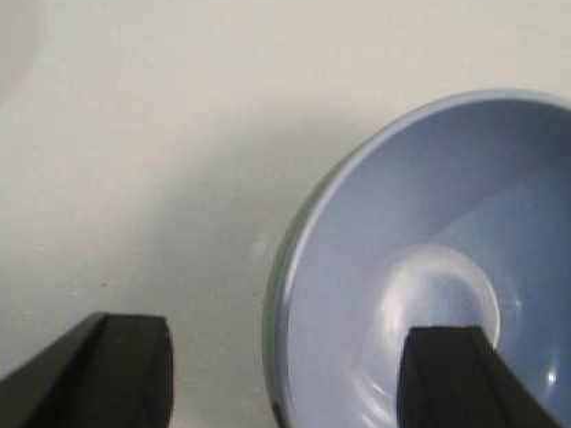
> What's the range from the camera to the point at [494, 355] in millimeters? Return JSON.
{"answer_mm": 102}
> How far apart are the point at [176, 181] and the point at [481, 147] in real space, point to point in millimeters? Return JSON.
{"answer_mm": 102}
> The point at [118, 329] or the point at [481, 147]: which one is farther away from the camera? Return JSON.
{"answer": "point at [481, 147]"}
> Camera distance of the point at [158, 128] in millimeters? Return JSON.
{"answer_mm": 233}
